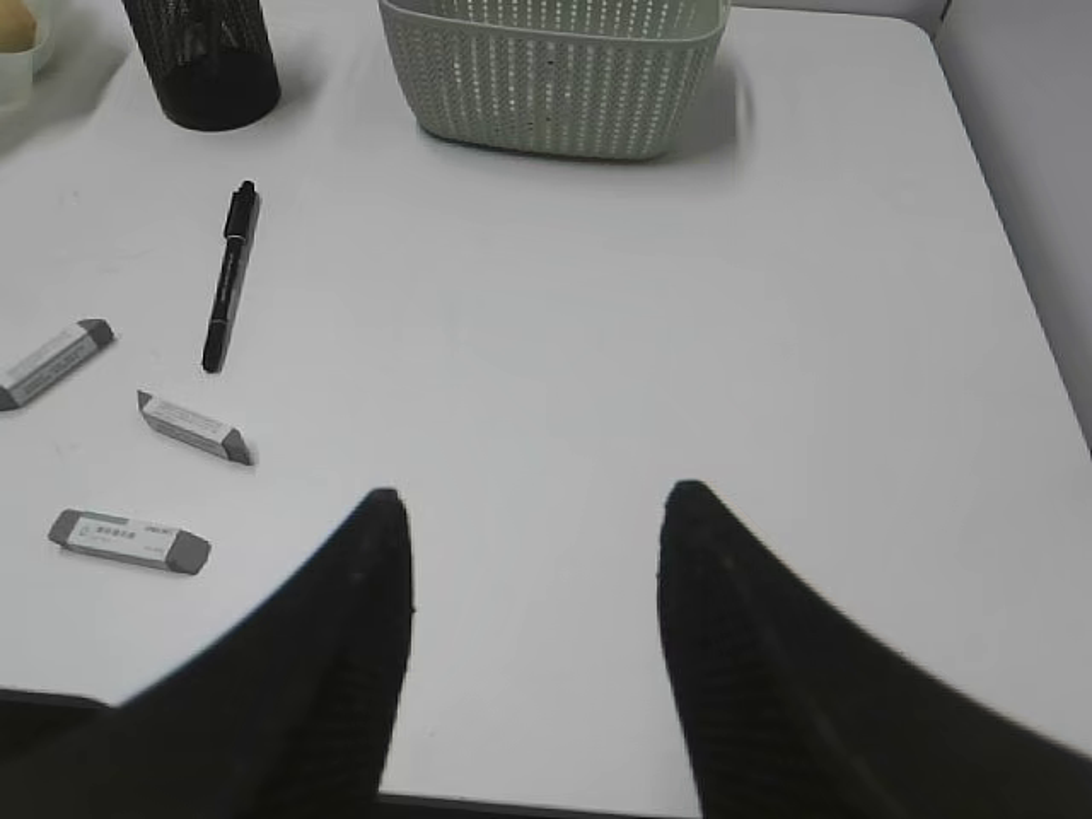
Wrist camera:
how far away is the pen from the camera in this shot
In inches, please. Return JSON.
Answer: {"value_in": 19}
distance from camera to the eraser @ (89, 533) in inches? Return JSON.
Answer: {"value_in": 14}
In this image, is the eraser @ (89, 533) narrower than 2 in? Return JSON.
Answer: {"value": true}
